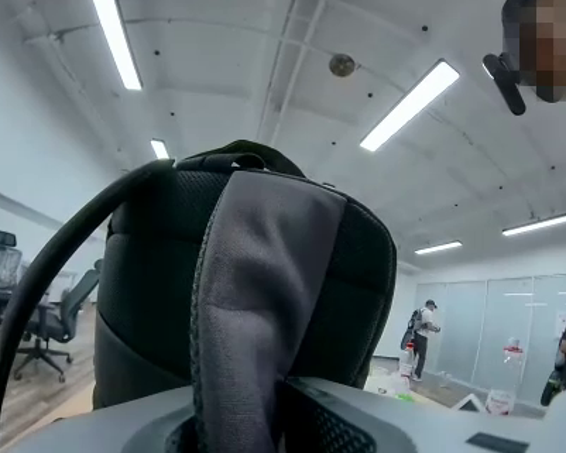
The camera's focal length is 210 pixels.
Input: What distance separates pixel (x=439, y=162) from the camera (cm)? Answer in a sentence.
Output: The depth of pixel (x=439, y=162) is 325.4 centimeters.
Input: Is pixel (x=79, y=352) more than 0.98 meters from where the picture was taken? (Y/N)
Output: Y
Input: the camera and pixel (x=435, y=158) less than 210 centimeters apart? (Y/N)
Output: N
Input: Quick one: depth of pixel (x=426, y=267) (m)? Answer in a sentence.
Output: Seen from the camera, pixel (x=426, y=267) lies at a depth of 5.646 meters.
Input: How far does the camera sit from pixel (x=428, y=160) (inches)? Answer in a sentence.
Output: Pixel (x=428, y=160) sits 129.4 inches from the camera.
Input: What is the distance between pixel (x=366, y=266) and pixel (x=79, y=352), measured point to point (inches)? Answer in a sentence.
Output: The distance from pixel (x=366, y=266) to pixel (x=79, y=352) is 113.9 inches.
